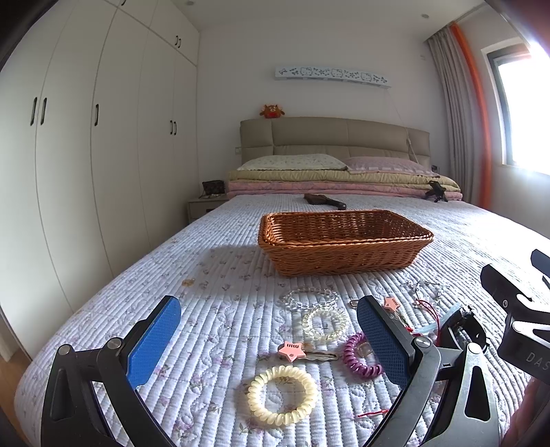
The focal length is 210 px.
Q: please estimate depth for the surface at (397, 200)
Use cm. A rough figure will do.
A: 102 cm
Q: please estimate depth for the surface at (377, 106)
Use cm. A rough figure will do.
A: 164 cm
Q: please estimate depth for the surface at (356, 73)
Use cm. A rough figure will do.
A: 151 cm
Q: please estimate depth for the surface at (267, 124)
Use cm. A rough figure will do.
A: 172 cm
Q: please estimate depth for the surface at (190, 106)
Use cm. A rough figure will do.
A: 173 cm
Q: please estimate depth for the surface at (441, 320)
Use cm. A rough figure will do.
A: 18 cm
